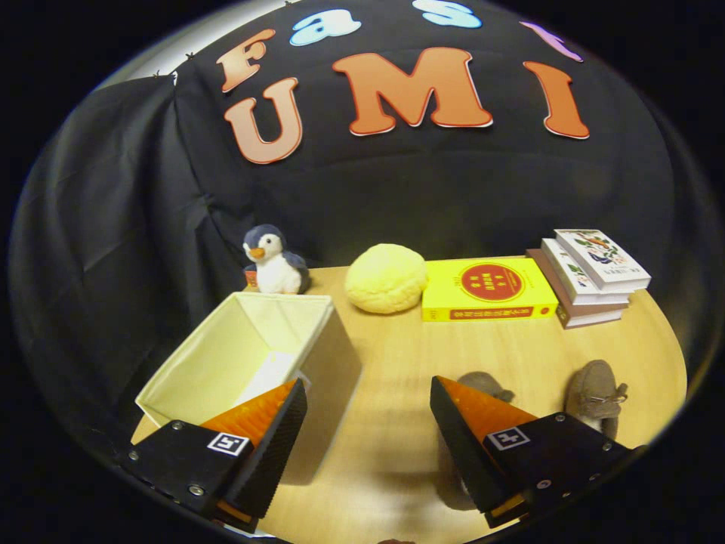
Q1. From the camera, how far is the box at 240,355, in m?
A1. 0.363

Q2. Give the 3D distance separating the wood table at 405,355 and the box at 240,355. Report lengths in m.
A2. 0.280

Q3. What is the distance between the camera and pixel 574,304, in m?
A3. 0.326

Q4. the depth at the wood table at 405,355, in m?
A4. 0.380

